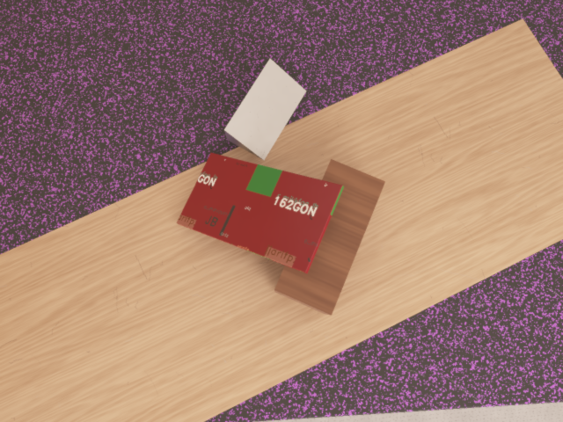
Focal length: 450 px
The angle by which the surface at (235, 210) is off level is 28 deg.
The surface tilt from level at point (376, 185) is 0 deg.
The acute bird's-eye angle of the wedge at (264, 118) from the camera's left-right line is 60 deg.
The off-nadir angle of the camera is 12 deg.
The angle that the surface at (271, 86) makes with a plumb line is 58 deg.
